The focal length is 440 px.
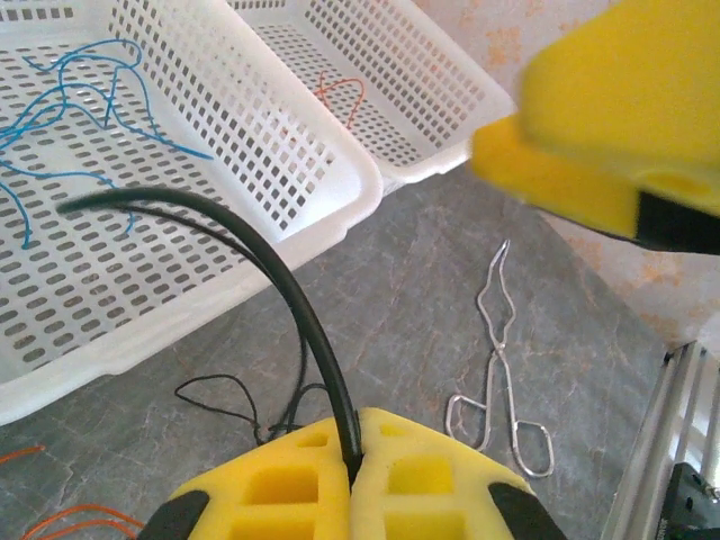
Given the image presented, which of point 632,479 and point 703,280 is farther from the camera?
point 703,280

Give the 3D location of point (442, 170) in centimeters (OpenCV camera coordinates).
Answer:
(6.9, -7.8, 34.5)

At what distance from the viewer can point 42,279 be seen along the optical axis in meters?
0.268

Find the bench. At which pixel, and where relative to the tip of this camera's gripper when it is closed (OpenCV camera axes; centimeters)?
[428, 276], offset (7.0, -3.0, 33.4)

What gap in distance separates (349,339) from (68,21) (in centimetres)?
36.0

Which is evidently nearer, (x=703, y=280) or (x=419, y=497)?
(x=419, y=497)

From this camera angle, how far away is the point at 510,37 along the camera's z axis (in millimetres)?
581

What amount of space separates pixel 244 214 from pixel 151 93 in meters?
0.140

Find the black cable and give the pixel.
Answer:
(295, 295)

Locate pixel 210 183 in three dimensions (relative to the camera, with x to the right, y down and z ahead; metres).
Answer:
(-0.117, -0.071, 0.360)

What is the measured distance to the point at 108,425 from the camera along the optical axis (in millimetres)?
249

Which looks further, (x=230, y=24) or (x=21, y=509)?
(x=230, y=24)

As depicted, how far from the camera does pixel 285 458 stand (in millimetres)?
72

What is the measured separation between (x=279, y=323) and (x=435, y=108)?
1.089ft

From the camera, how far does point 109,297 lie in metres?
0.279

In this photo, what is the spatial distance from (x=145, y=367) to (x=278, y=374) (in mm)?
85

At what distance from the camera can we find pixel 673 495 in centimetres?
40.2

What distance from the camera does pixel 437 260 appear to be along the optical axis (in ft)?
1.463

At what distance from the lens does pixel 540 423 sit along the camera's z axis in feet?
1.274
